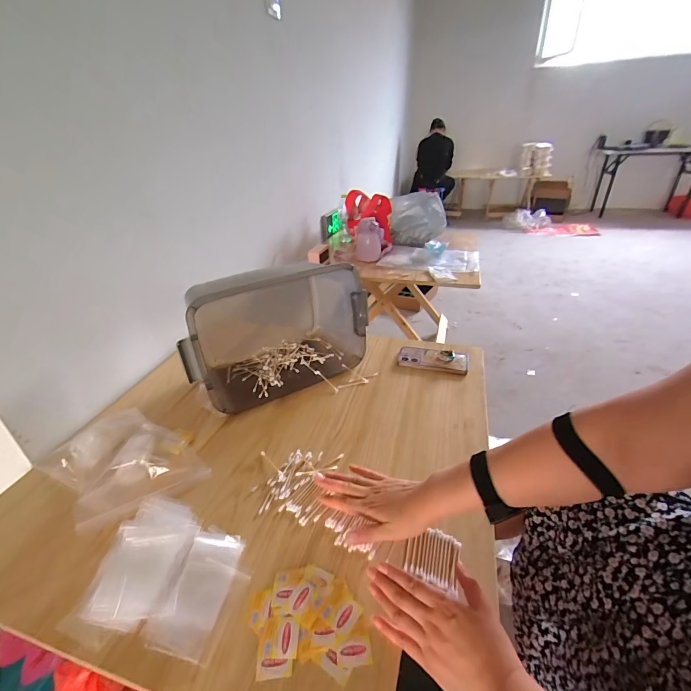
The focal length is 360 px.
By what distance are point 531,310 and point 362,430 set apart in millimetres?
2109

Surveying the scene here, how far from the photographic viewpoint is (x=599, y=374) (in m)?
1.76

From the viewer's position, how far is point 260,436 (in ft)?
2.28

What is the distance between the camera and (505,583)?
0.89 meters

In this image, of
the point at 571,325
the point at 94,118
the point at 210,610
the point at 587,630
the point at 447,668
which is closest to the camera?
the point at 447,668

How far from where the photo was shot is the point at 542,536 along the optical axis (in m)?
0.56

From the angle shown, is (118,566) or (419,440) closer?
(118,566)

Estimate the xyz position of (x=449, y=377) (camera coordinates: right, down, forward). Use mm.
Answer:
(236, 72, 816)

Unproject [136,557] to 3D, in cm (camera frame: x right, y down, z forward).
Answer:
(-27.1, 27.5, 46.7)

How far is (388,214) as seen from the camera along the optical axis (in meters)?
1.75

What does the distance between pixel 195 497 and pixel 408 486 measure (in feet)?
1.12

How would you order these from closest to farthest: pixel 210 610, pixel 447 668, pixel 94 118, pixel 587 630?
1. pixel 447 668
2. pixel 210 610
3. pixel 587 630
4. pixel 94 118

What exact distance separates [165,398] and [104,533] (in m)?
0.34

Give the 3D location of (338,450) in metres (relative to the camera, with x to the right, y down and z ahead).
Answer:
(-0.013, 0.188, 0.641)

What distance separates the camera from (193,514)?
541 mm

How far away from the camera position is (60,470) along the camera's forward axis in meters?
0.59

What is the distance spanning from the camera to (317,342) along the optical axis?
3.118 feet

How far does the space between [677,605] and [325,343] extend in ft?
2.46

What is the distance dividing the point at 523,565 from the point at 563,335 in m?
1.85

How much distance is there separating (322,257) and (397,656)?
55.92 inches

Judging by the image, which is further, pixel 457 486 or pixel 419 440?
pixel 419 440

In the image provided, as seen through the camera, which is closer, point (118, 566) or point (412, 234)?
point (118, 566)

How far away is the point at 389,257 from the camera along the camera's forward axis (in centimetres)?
162.3
